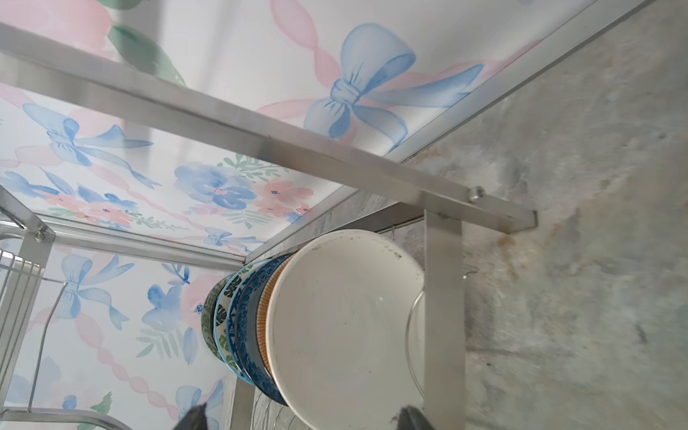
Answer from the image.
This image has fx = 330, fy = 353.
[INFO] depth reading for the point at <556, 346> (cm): 19.2
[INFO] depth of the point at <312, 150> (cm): 14.1
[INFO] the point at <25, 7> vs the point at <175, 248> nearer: point at <25, 7>
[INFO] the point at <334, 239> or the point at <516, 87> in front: point at <334, 239>
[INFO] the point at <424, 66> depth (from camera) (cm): 29.9
